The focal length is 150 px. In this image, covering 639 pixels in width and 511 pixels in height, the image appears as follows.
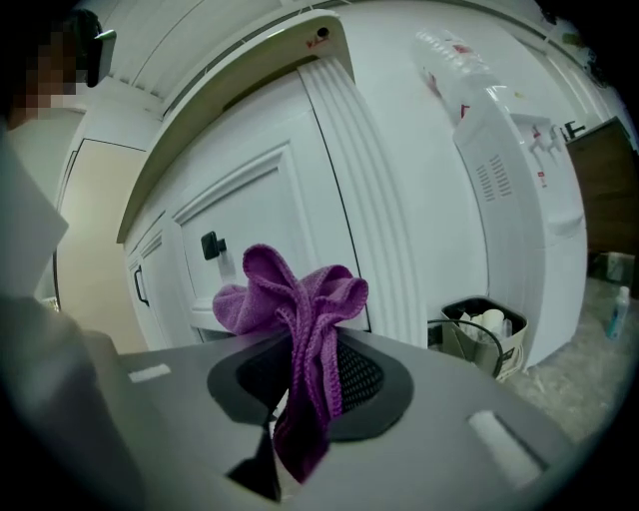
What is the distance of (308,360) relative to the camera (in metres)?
0.077

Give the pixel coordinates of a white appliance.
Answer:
(519, 170)

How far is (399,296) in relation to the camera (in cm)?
11.3

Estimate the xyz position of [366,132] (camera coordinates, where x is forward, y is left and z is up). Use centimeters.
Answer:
(10.9, -4.4, 10.6)

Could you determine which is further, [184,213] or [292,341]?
[184,213]

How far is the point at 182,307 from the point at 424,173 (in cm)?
80.5

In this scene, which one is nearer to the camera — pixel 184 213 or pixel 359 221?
pixel 359 221

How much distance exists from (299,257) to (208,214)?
5.68 inches

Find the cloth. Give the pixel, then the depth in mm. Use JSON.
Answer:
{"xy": [300, 330], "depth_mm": 82}

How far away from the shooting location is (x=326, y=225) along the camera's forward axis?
126 mm

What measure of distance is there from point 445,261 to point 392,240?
0.548 meters

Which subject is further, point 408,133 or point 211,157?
point 408,133

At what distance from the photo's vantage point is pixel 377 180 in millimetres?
111

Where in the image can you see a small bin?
(483, 334)

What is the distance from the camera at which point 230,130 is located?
15.4 centimetres

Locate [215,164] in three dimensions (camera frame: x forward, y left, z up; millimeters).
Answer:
(161, 136, 117)

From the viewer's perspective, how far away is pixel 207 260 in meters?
0.181

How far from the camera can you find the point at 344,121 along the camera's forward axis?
11.3 cm

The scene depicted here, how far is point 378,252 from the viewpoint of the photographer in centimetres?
11.6

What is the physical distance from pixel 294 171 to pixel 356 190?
0.061m

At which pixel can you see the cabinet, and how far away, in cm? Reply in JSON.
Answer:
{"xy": [260, 229], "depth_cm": 15.0}
